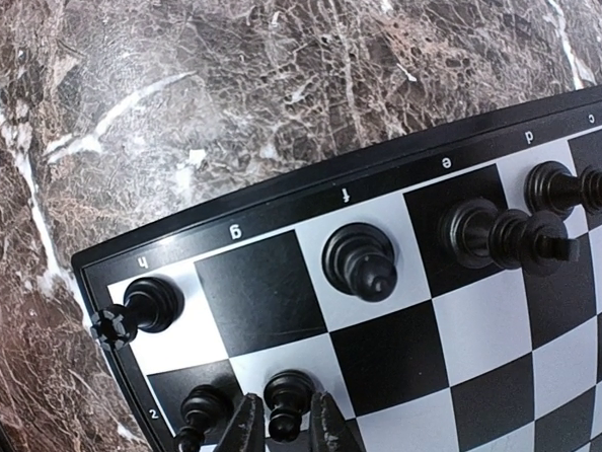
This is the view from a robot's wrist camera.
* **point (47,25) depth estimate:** 11.3 centimeters
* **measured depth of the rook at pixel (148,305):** 9.0 centimeters
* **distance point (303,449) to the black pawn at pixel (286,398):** 2.1 centimeters
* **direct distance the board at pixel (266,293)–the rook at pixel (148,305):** 3.4 centimeters
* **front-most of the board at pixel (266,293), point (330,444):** point (330,444)
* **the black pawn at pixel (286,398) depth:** 8.5 centimeters
